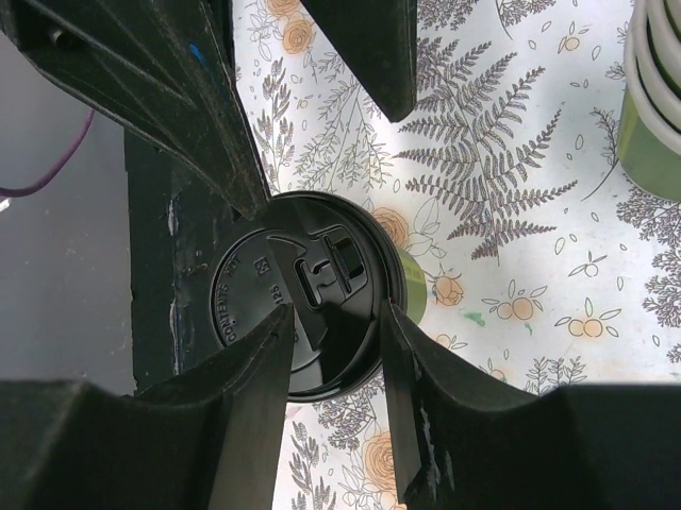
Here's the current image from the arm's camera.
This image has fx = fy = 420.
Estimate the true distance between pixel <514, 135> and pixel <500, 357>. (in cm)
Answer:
Roughly 13.3 centimetres.
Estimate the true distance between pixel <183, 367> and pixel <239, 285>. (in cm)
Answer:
Roughly 21.5 centimetres.
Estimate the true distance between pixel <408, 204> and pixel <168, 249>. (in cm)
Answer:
Roughly 21.8 centimetres.
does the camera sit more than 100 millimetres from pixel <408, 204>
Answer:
Yep.
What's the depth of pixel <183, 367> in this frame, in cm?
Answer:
Roughly 35.3 centimetres.
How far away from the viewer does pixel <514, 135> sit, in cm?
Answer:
Roughly 25.0 centimetres.
